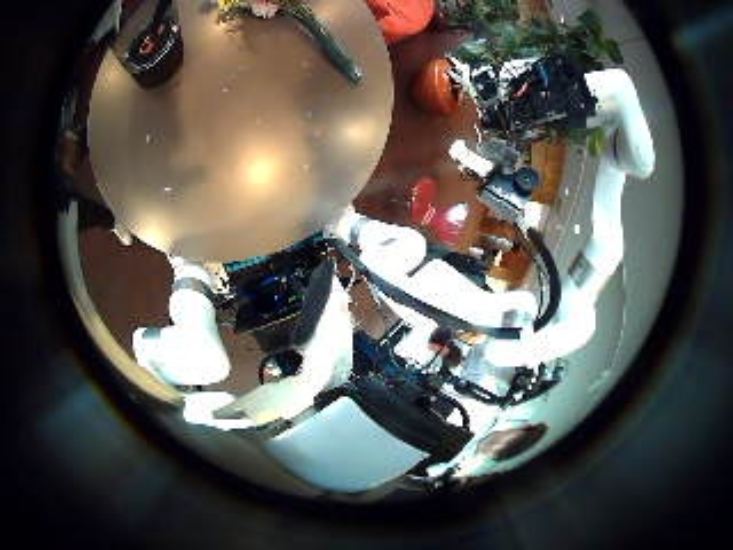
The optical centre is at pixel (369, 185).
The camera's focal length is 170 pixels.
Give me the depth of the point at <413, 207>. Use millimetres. It's about 1485 millimeters away.
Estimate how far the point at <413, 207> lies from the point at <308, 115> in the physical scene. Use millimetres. That's roughly 1271 millimeters.
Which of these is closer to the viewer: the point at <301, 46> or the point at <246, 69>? I'd say the point at <246, 69>.
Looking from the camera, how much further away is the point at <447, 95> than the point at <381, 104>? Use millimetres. Depth difference is 1018 millimeters.
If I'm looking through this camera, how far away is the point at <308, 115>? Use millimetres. Its depth is about 388 millimeters.
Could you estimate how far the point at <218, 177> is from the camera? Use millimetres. It's 273 millimeters away.
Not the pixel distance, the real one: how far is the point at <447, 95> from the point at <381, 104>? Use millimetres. The distance is about 1440 millimeters.
